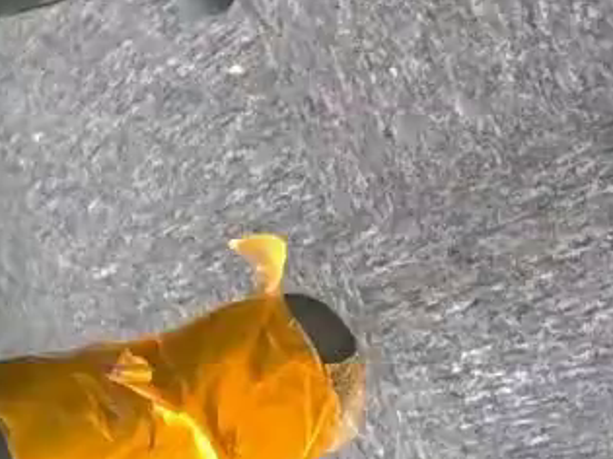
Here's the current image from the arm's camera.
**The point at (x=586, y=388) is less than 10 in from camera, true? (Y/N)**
N

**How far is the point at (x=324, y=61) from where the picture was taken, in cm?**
77.5

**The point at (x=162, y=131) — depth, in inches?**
36.8

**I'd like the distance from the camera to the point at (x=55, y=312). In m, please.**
1.134

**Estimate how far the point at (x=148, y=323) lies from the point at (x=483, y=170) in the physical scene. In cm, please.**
49.7

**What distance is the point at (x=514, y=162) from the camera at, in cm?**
67.3

